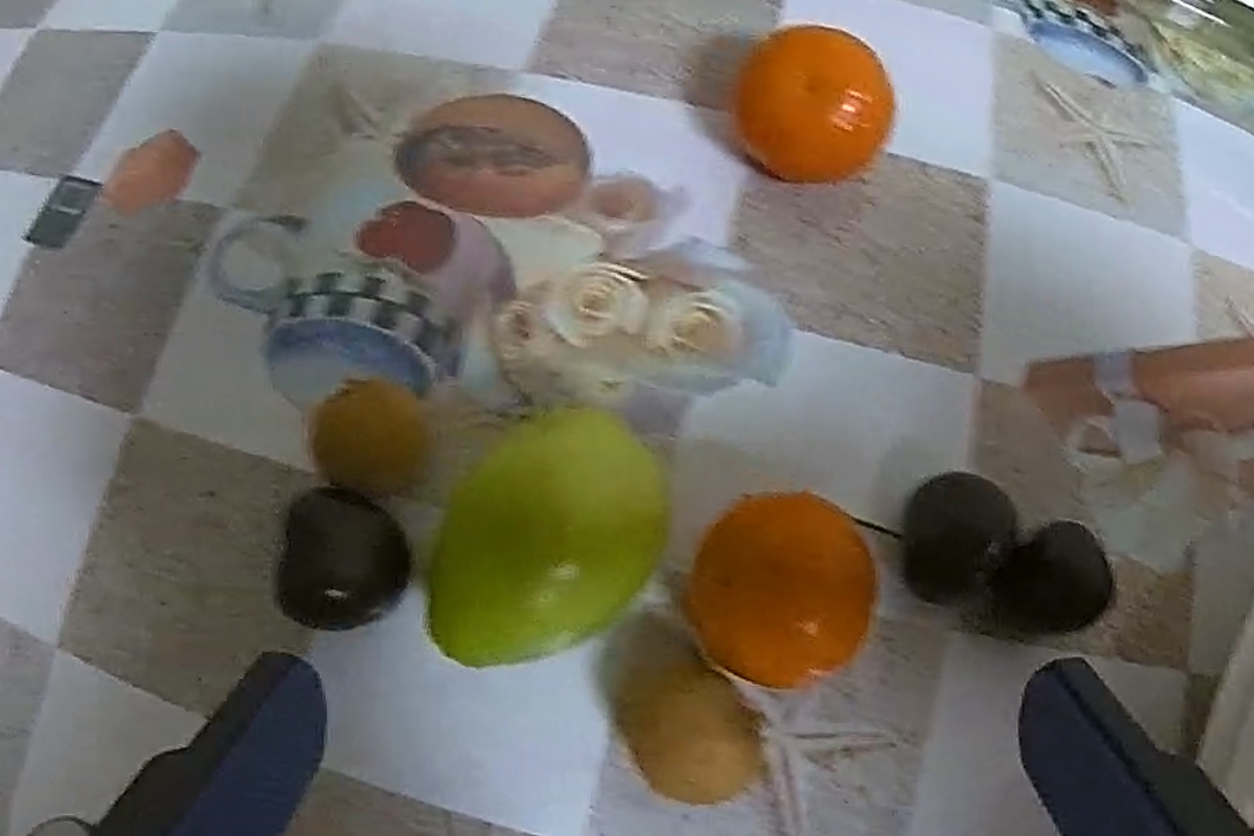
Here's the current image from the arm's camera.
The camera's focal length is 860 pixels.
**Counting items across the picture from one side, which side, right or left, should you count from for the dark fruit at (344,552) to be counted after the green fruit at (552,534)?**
right

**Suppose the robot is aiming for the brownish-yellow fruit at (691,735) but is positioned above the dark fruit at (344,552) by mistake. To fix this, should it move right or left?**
right

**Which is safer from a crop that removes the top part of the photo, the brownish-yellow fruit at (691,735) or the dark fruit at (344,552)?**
the brownish-yellow fruit

